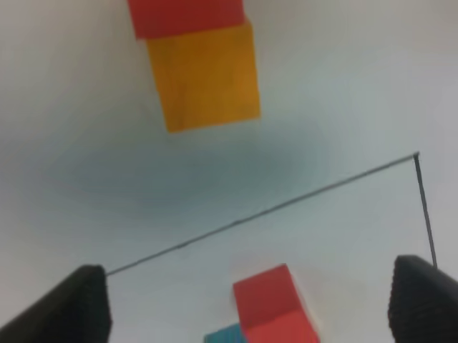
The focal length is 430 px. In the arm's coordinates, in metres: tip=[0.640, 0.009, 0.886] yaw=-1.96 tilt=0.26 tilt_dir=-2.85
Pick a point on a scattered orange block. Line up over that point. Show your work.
Scattered orange block: pixel (204, 71)
Spot straight below the gripper: (190, 103)
Gap right in the picture ≈ 0.001 m
Gap up in the picture ≈ 0.031 m
Picture right, in the arm's axes = (cos(yaw), sin(yaw)) = (cos(-1.96), sin(-1.96)) = (-0.379, -0.925)
Picture up, in the arm's axes = (-sin(yaw), cos(yaw)) = (0.925, -0.379)
Move = gap right × picture right + gap up × picture up = 0.001 × (-0.379, -0.925) + 0.031 × (0.925, -0.379) = (0.028, -0.013) m
New position = tip + move = (0.640, 0.009) + (0.028, -0.013) = (0.668, -0.004) m
Distance to move = √(0.028² + (-0.013)²) = 0.031 m
Lined up before the move (within 0.02 m)? 0.031 ≥ 0.02, so no
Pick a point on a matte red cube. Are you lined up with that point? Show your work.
Matte red cube: pixel (156, 18)
Spot straight below the gripper: (190, 103)
Gap right in the picture ≈ -0.015 m
Gap up in the picture ≈ 0.050 m
Picture right, in the arm's axes = (cos(yaw), sin(yaw)) = (cos(-1.96), sin(-1.96)) = (-0.379, -0.925)
Picture up, in the arm's axes = (-sin(yaw), cos(yaw)) = (0.925, -0.379)
Move = gap right × picture right + gap up × picture up = -0.015 × (-0.379, -0.925) + 0.050 × (0.925, -0.379) = (0.052, -0.005) m
New position = tip + move = (0.640, 0.009) + (0.052, -0.005) = (0.692, 0.004) m
Distance to move = √(0.052² + (-0.005)²) = 0.052 m
Lined up (within 0.02 m)? 0.052 ≥ 0.02, so no
